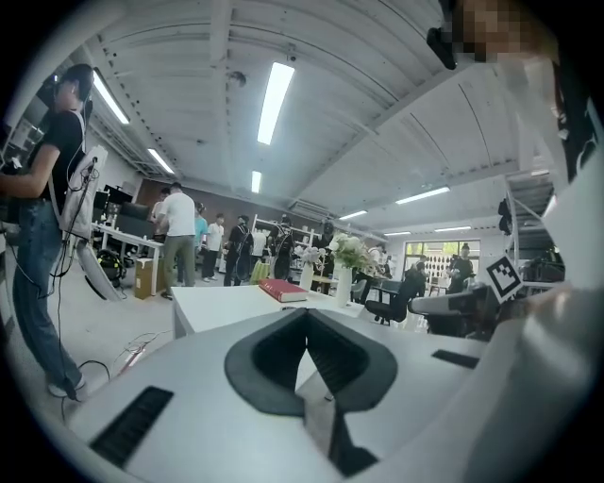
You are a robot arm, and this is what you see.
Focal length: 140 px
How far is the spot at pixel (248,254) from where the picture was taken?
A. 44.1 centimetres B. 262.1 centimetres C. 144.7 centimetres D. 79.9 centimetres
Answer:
B
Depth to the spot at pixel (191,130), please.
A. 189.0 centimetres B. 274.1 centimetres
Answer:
A
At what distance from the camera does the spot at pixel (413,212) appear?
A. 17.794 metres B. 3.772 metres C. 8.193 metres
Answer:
B
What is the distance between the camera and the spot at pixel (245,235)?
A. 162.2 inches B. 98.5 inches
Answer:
B
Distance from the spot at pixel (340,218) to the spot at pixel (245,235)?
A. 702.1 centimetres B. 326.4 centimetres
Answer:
B
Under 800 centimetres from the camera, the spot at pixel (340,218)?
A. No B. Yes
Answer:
B
